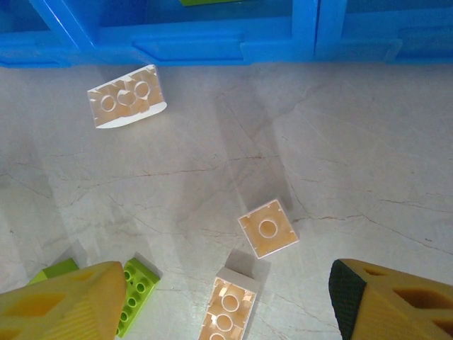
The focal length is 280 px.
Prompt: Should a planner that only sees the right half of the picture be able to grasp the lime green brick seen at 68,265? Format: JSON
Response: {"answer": "no"}

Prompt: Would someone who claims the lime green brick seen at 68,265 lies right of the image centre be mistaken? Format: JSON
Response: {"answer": "yes"}

